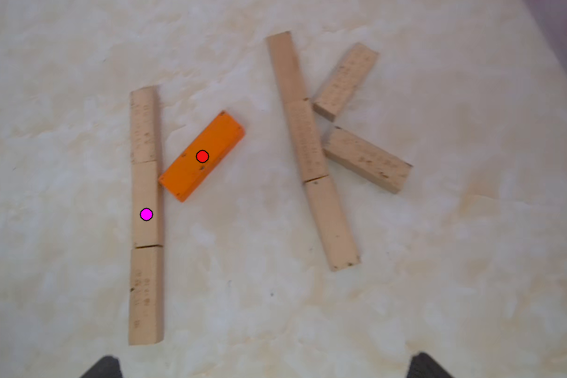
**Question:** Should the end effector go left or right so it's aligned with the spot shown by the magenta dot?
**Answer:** left

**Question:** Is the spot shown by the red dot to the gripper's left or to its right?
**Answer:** left

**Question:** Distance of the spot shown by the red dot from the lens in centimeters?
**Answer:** 29.7

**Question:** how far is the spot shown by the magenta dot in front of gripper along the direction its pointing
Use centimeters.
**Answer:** 18.7

